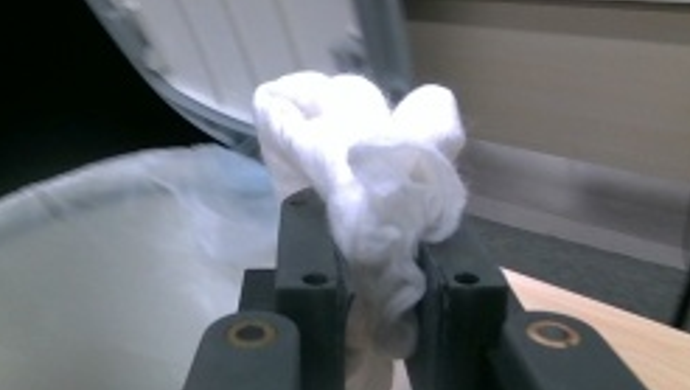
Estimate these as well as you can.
(1) i need the depth for the tissue near x=368, y=180
A: 9.3 cm
B: 4.9 cm
Solution: A
(2) i need the depth for the point at x=65, y=296
A: 8.0 cm
B: 19.2 cm
C: 29.8 cm
D: 12.4 cm
Solution: C
(3) i need the depth for the point at x=525, y=200
A: 131.2 cm
B: 84.7 cm
C: 203.4 cm
Solution: C
(4) i need the depth for the point at x=427, y=332
A: 1.5 cm
B: 2.6 cm
C: 8.6 cm
D: 4.8 cm
Solution: C
